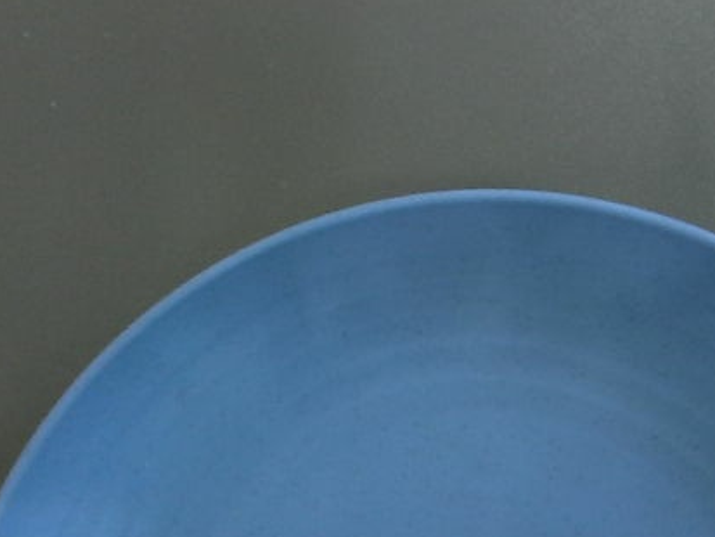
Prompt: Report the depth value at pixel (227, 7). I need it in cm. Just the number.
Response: 22.0

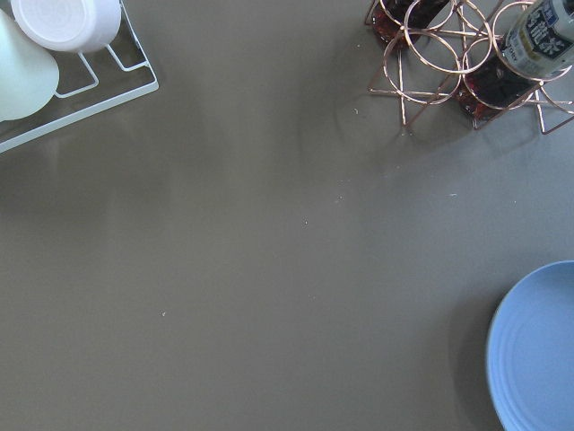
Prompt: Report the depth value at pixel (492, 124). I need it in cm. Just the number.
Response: 50.1

